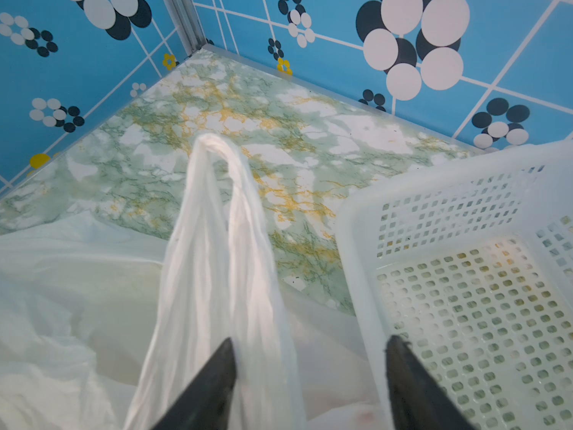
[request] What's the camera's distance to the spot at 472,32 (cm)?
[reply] Its depth is about 27.9 cm.
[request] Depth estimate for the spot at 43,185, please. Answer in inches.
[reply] It's about 16.4 in away.
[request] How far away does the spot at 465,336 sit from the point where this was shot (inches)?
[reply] Roughly 9.5 in.
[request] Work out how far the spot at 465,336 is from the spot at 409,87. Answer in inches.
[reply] I get 12.9 in.
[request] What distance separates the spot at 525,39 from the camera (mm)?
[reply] 253 mm, roughly.
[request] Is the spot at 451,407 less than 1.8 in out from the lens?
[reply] No
